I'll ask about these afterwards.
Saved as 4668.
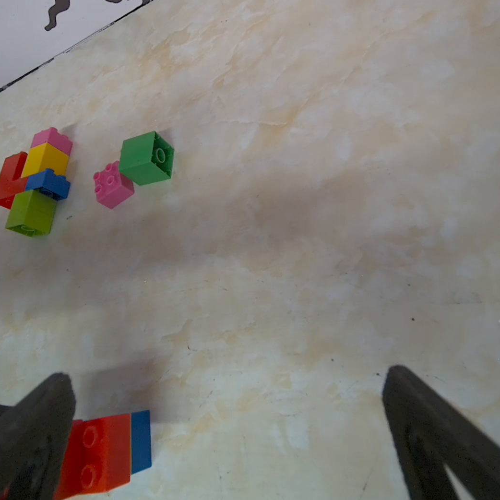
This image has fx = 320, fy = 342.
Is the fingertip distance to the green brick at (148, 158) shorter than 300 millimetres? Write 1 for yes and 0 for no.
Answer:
1
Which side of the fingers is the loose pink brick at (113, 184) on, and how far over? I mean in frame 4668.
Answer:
114 millimetres to the left
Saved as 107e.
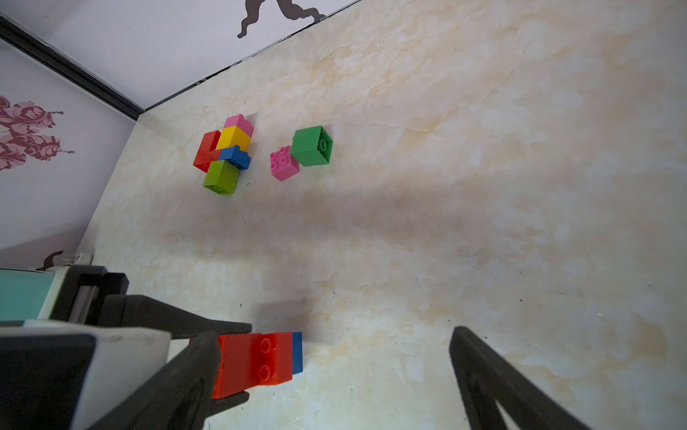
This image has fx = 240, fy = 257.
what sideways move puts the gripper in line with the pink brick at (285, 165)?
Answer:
66 millimetres to the left
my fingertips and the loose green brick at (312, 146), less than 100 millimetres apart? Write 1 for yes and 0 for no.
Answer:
0
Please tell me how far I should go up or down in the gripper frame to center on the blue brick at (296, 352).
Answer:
115 millimetres down
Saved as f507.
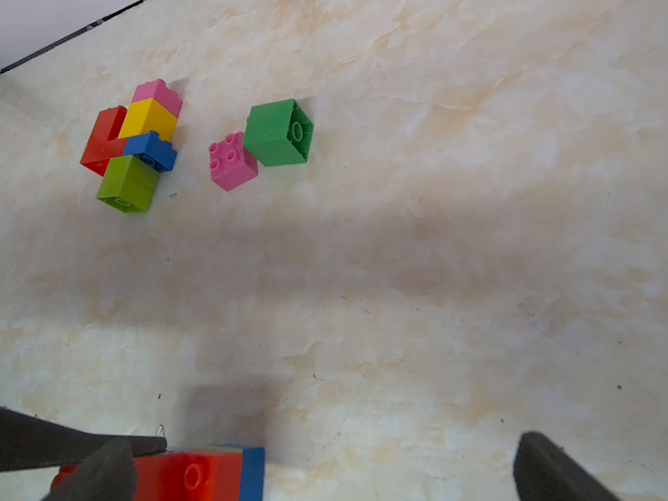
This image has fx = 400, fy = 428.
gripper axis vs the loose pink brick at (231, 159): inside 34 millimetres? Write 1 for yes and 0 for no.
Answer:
0
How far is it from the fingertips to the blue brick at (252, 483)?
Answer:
152 millimetres
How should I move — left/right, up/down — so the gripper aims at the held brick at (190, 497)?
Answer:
61 millimetres to the left; 89 millimetres down
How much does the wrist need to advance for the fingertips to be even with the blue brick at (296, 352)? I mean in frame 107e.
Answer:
75 millimetres
